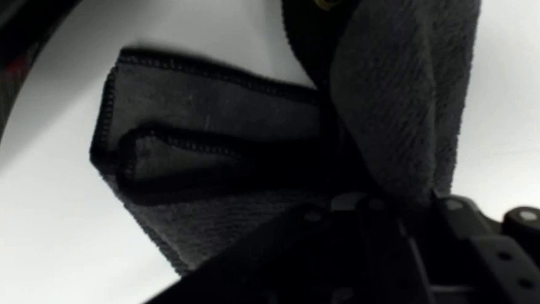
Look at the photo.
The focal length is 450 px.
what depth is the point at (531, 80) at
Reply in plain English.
Its depth is about 18 cm.
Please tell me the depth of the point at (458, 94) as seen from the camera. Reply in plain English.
Approximately 14 cm.
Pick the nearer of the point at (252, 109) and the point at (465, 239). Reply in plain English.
The point at (465, 239), by the look of it.
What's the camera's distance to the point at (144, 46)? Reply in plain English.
Depth: 19 cm.
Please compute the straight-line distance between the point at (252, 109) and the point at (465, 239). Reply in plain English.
About 10 cm.
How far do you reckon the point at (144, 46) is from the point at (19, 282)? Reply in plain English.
~11 cm
